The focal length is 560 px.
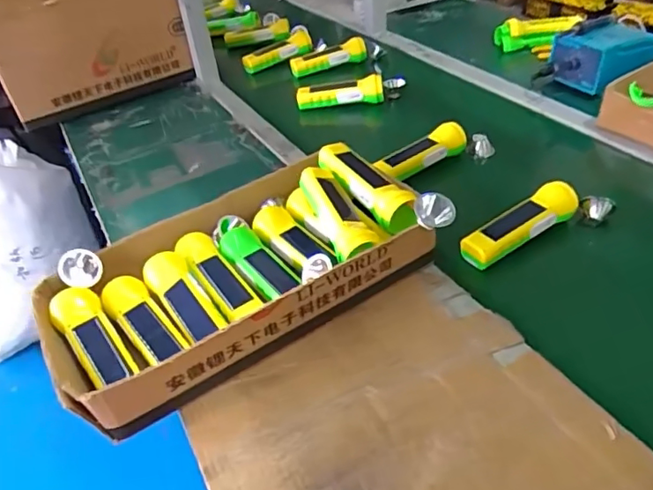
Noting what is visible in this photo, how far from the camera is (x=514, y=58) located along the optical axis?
1.18 meters

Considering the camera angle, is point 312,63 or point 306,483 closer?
point 306,483

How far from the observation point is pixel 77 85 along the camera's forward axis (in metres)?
1.10

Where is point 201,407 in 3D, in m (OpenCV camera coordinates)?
(-0.123, 0.161, 0.550)

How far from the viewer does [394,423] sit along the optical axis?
1.688ft

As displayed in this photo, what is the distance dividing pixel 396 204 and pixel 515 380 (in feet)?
0.75

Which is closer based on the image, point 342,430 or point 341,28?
point 342,430

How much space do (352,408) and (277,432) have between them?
0.246ft

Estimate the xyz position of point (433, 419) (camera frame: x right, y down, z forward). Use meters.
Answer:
(0.098, 0.160, 0.512)

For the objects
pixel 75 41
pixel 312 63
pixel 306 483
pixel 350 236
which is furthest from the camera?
pixel 312 63

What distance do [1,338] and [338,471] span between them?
1.36m

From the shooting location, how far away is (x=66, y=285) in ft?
2.00

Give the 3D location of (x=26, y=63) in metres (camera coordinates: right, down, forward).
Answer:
(-0.572, -0.347, 1.062)

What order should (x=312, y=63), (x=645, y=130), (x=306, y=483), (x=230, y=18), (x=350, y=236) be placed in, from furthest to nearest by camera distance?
1. (x=230, y=18)
2. (x=312, y=63)
3. (x=645, y=130)
4. (x=350, y=236)
5. (x=306, y=483)

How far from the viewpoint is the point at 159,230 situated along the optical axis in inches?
26.32

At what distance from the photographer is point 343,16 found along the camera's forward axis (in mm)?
1547

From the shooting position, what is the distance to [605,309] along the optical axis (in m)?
0.97

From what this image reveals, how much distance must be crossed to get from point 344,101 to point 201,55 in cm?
33.6

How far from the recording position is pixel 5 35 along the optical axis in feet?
3.41

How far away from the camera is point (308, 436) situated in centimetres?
51.9

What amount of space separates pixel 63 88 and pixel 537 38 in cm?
96.4

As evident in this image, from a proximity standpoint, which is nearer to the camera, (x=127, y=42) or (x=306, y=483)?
(x=306, y=483)

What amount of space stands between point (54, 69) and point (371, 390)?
0.92 meters
